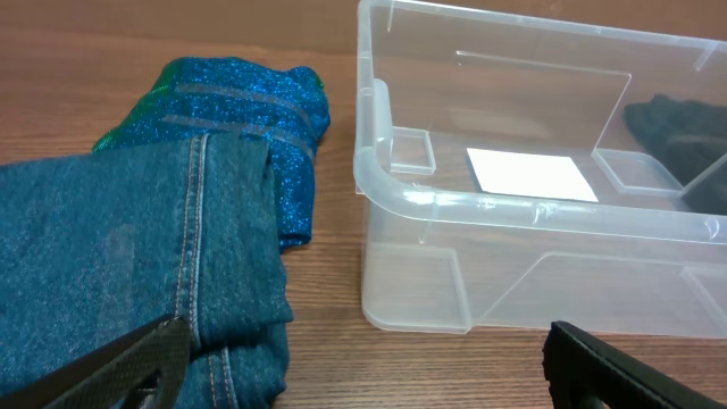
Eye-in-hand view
Lining up with the container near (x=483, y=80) — what's the left/right and up/down move for the gripper in cm? Reply in plain English.
Jog 12.1 cm to the right and 2.2 cm up.
Along the direction of approach, how far does the container lie ahead of the tips in cm? Reply in plain English.
About 32.8 cm.
